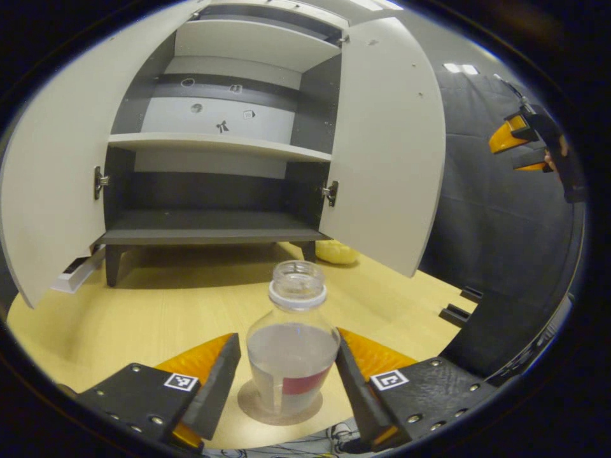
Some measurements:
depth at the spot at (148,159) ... 0.42 metres
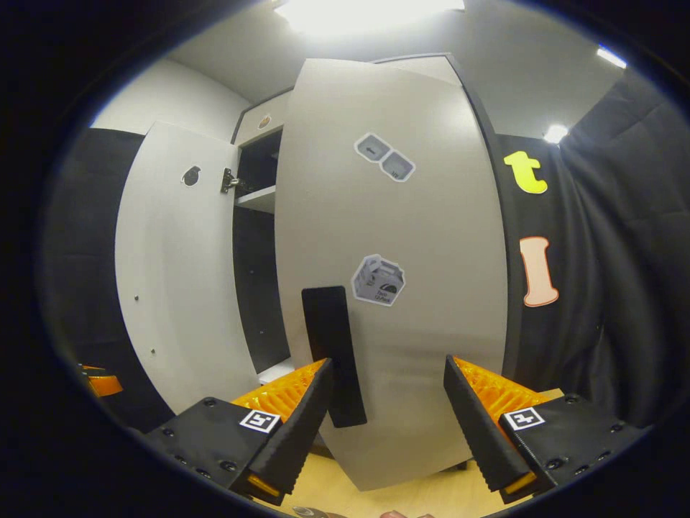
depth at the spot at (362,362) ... 0.26 metres
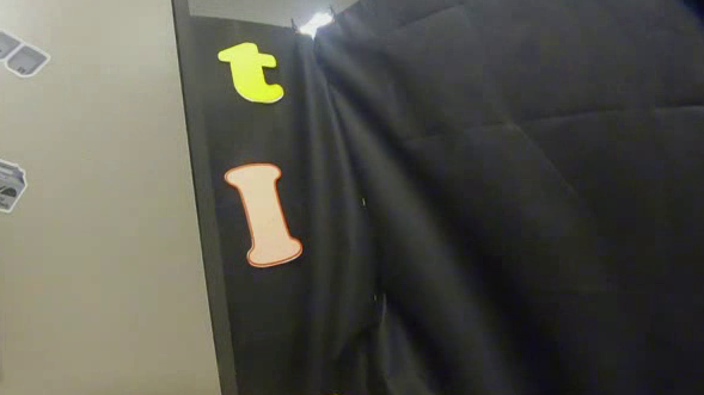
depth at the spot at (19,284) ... 0.18 metres
